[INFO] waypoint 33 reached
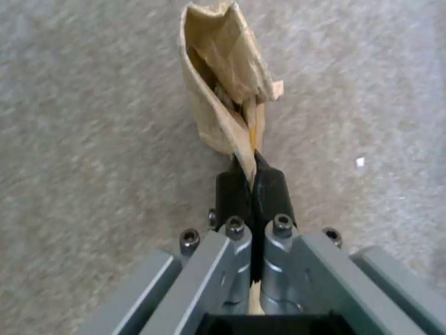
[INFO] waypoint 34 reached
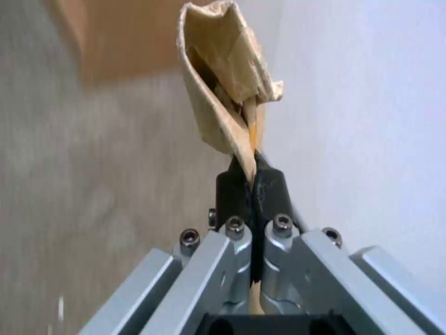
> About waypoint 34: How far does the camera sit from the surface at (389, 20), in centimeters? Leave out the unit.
38.8
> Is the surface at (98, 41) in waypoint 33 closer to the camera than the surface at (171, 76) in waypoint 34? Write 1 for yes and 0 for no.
1
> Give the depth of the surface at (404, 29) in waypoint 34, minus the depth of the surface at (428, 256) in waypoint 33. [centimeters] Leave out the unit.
14.1
